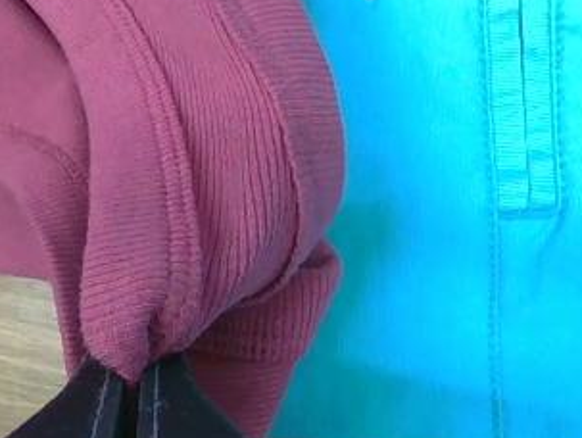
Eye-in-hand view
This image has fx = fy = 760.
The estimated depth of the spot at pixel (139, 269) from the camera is 5 inches.
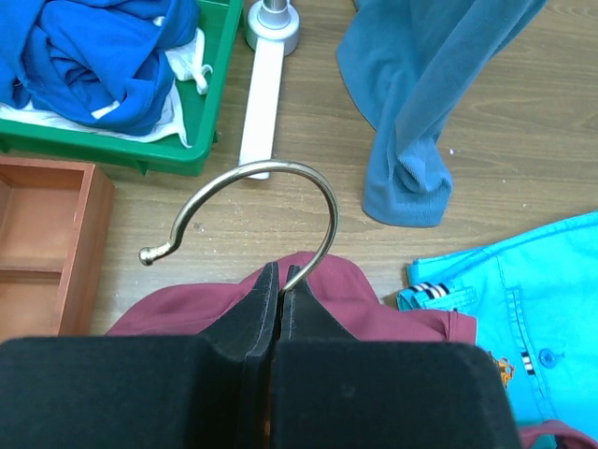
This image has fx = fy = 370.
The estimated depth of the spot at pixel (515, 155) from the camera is 16 inches.
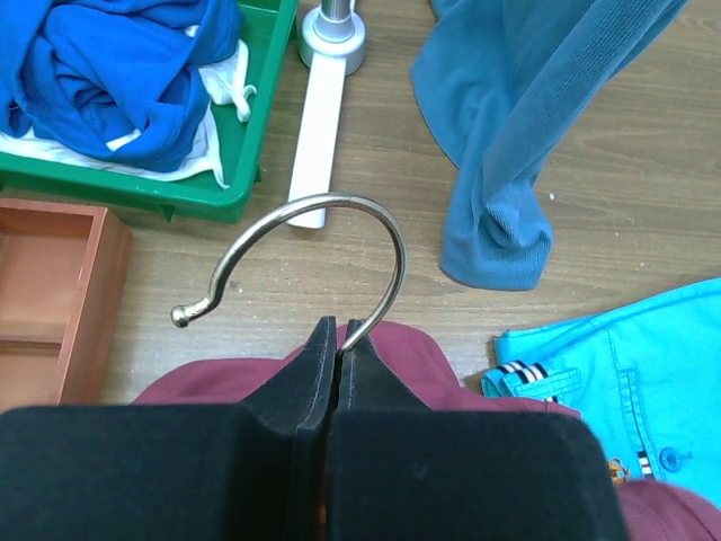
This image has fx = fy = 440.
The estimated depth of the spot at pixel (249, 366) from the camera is 11 inches.
